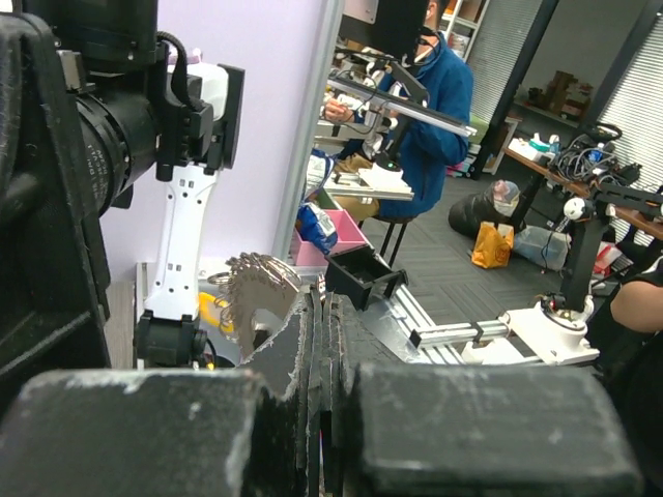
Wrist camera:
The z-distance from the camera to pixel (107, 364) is 12.8 cm.
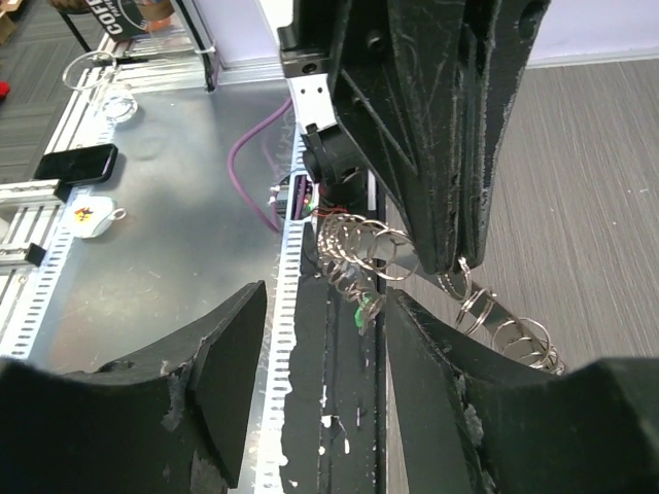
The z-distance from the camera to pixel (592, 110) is 58.3 cm.
